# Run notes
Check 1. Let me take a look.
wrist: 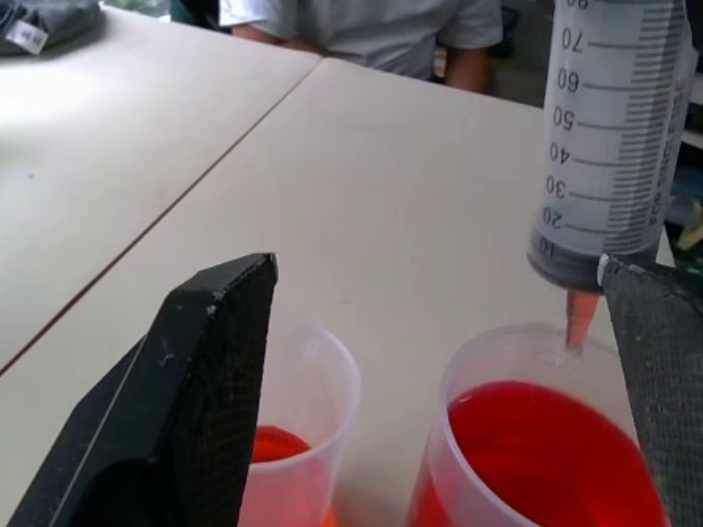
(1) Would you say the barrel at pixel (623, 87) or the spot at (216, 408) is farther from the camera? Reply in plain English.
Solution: That would be the barrel at pixel (623, 87).
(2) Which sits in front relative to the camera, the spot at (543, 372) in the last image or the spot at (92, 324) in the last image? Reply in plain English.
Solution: The spot at (543, 372) in the last image is in front.
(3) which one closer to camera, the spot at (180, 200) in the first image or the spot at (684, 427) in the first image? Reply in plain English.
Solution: The spot at (684, 427) in the first image, it seems.
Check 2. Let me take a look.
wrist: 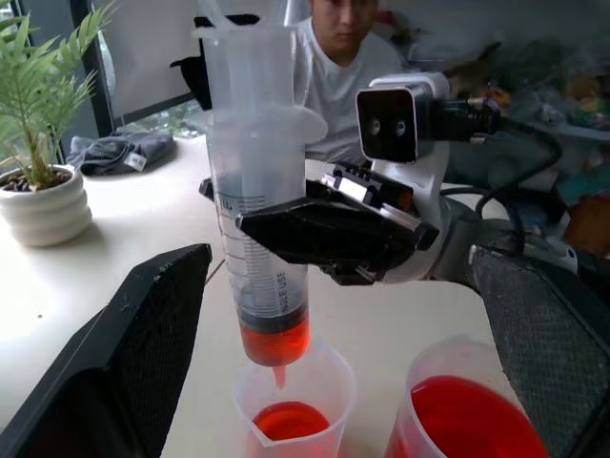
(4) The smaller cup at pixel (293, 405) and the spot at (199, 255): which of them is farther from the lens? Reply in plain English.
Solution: Probably the smaller cup at pixel (293, 405).
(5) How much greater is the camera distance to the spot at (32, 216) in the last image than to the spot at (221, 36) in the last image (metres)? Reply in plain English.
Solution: Estimated 0.308m.
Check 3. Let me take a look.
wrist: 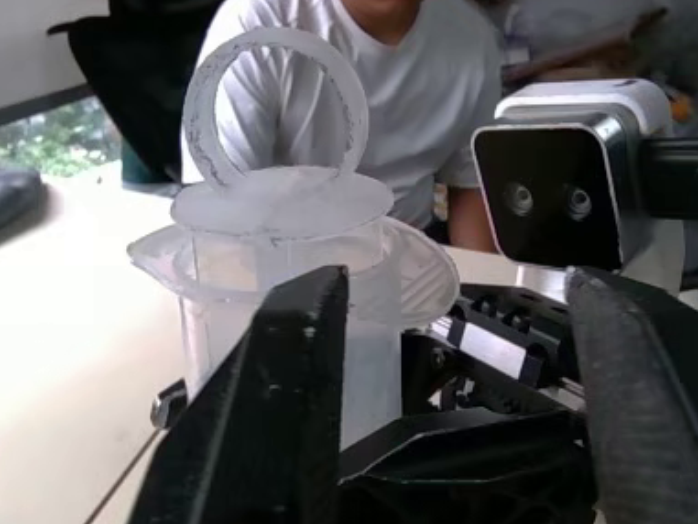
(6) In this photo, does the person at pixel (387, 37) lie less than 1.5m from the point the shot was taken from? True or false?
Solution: True.
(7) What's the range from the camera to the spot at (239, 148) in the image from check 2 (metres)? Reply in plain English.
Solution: The camera is 0.155m from the spot at (239, 148) in the image from check 2.
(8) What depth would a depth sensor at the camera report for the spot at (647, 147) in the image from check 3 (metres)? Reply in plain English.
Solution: I'd estimate 0.170m.
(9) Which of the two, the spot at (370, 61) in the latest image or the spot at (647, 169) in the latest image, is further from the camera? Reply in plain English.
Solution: The spot at (370, 61) in the latest image is more distant.
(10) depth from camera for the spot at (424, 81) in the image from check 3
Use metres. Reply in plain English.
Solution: Roughly 1.015m.
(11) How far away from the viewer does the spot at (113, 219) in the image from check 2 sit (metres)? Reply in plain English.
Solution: It's roughly 0.533m from the lens.
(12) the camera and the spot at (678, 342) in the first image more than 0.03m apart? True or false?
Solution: True.
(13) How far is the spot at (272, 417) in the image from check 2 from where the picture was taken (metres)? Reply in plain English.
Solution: Estimated at 0.268m.
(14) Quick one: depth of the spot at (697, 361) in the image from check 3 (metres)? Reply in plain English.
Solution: Its depth is about 0.070m.
